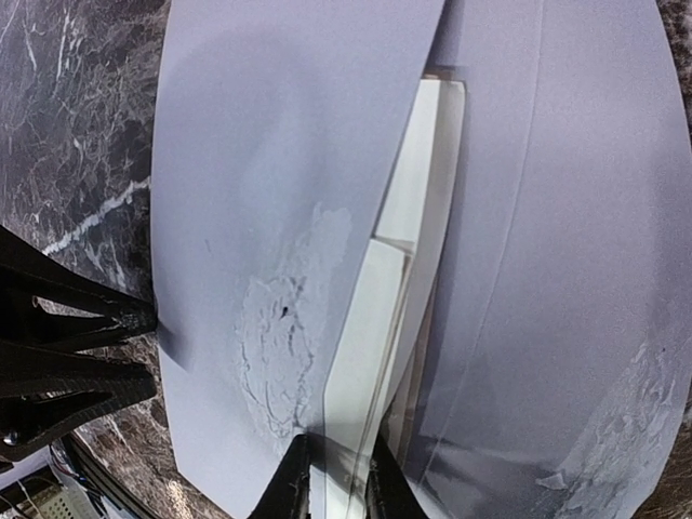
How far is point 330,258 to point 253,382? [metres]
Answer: approximately 0.050 metres
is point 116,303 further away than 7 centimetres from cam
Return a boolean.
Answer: true
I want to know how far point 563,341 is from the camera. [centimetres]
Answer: approximately 6.3 centimetres
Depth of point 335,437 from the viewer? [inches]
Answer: approximately 3.7 inches
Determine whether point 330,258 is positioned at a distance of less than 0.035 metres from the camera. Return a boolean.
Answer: false
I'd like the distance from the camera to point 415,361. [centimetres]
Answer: approximately 7.9 centimetres
